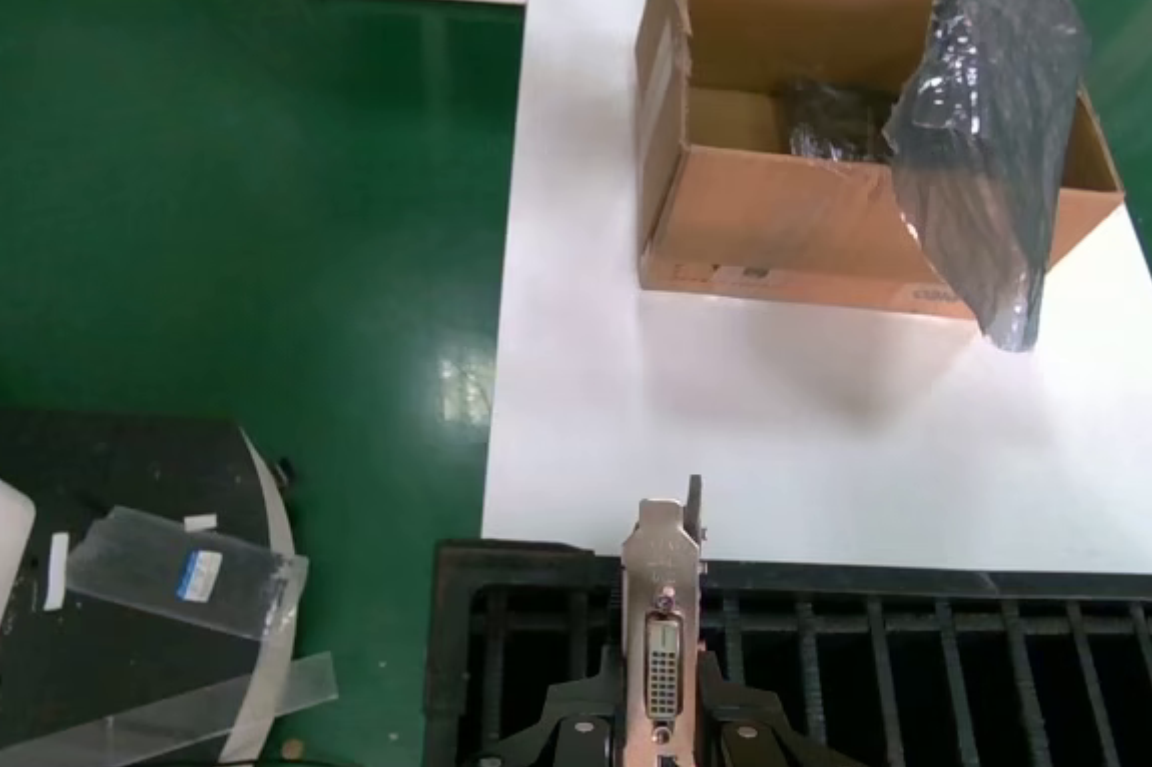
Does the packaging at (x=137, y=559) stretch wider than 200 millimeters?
Nope
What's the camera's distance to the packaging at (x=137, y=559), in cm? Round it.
Approximately 89 centimeters
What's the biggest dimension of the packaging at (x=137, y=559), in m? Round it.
Approximately 0.25 meters
